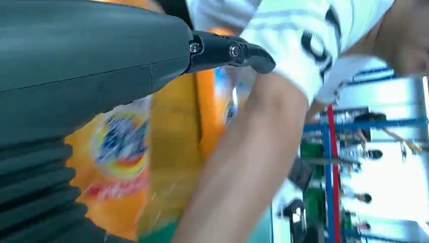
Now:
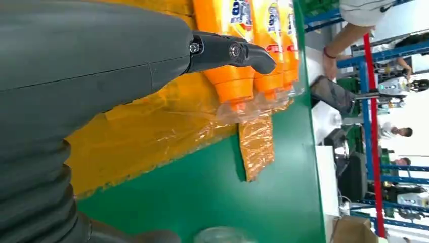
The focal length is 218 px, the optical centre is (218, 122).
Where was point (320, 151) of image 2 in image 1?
[278, 224]
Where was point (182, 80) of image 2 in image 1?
[131, 168]
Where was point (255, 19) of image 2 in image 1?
[214, 111]
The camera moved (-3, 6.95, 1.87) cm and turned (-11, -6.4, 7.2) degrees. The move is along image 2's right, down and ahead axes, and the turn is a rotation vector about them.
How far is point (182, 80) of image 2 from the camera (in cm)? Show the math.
Match in image 1: (131, 168)
Lens distortion: small
Corrected for the turn = (131, 168) rotated by (11, 6.4, -7.2) degrees = (163, 133)
Shift in y = 133 - 80 = 53 px
Pixels from centre = 133 - 122 = 11 px
Depth = (focal length * move down - pixels from centre * move ahead) / shift = (218 * 6.95 - 11 * 1.87) / 53 = (1515.1 - 20.57) / 53 = 1494.53 / 53 = 28.2 cm
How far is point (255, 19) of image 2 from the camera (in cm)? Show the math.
Match in image 1: (214, 111)
Lens distortion: small
Corrected for the turn = (214, 111) rotated by (11, 6.4, -7.2) degrees = (235, 67)
Shift in y = 67 - 19 = 48 px
Pixels from centre = 67 - 122 = -55 px
Depth = (focal length * move down - pixels from centre * move ahead) / shift = (218 * 6.95 - (-55) * 1.87) / 48 = (1515.1 - (-102.85)) / 48 = 1617.95 / 48 = 33.7 cm
